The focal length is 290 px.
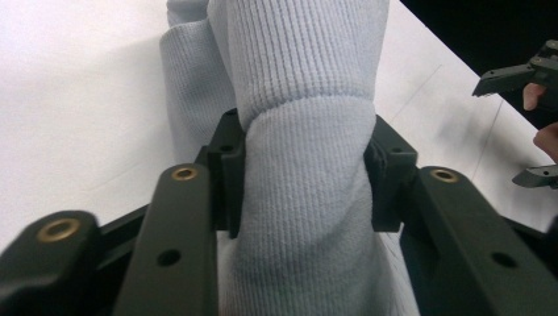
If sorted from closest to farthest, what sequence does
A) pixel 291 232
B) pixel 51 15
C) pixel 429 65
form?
pixel 291 232
pixel 51 15
pixel 429 65

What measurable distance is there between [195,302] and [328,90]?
5.8 cm

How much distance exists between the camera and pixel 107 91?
153 millimetres

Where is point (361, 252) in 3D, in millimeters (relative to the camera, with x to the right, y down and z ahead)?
(23, 26, 79)

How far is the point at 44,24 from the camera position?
155 millimetres

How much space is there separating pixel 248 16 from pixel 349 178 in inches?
2.08

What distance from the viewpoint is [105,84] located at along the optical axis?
15.4 centimetres

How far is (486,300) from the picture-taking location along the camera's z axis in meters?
0.05

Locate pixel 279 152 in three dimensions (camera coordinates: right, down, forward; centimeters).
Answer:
(0.0, -0.2, 7.6)

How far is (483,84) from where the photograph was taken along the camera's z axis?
0.25 meters

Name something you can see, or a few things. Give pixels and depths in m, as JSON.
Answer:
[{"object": "garment", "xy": [303, 99], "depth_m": 0.075}]

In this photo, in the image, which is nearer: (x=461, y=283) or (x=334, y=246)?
(x=461, y=283)

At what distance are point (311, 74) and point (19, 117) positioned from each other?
13.7 centimetres

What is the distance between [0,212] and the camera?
0.361 ft

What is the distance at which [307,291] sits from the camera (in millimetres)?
75

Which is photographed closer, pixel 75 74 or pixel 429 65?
pixel 75 74

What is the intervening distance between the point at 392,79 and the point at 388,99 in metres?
0.04

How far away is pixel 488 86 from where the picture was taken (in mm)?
252
